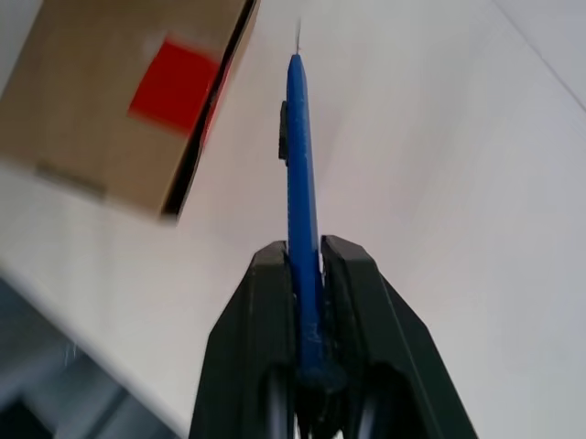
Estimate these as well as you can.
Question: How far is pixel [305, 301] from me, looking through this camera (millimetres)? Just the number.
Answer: 73

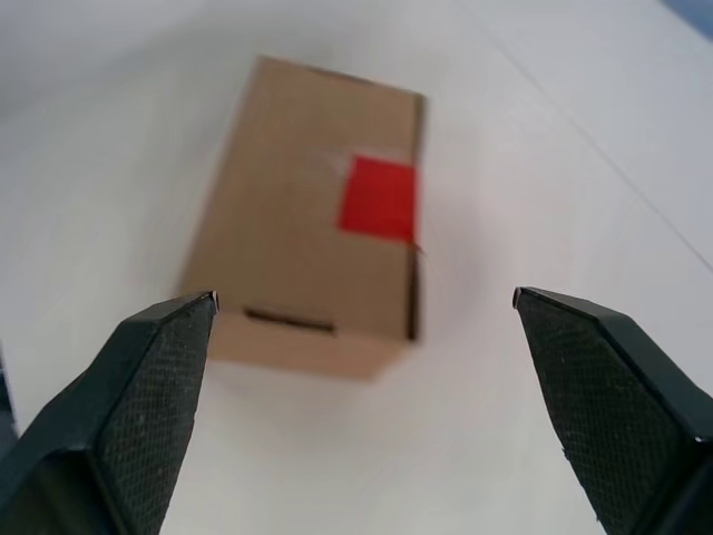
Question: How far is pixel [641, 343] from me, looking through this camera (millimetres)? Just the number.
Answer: 68

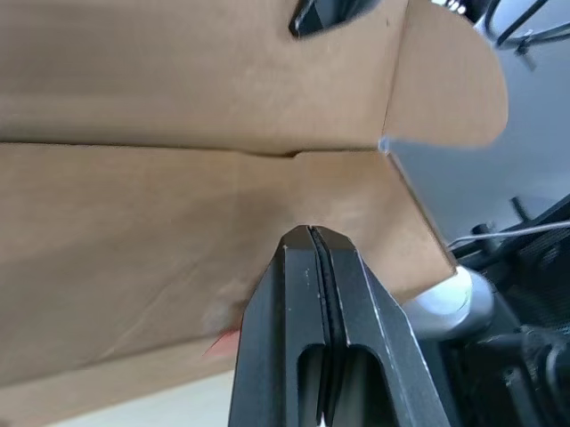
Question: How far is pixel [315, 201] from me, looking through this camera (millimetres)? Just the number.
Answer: 119

